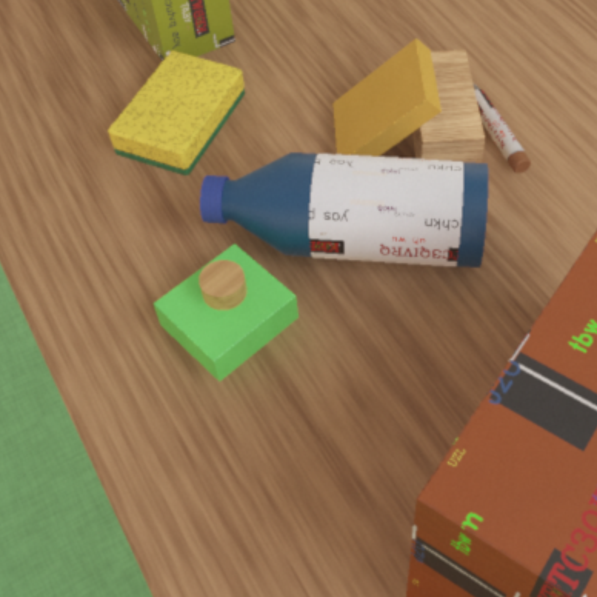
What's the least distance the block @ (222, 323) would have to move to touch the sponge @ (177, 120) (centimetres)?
around 8.9cm
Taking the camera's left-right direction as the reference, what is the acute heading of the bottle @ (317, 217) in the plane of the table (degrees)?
around 7 degrees
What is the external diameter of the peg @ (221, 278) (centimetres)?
around 2.7cm
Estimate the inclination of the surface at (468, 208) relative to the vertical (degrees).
around 57 degrees
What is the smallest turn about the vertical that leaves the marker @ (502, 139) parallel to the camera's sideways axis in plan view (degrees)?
around 72 degrees
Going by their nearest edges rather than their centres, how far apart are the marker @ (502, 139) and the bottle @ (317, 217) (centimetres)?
around 4.4cm
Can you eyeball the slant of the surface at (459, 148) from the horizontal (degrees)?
around 89 degrees
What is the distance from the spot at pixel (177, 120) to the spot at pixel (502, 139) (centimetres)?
around 22.7cm
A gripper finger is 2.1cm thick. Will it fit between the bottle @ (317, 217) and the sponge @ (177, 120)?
yep
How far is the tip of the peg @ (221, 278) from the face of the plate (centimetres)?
around 1.4cm
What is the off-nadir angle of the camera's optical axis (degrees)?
around 35 degrees
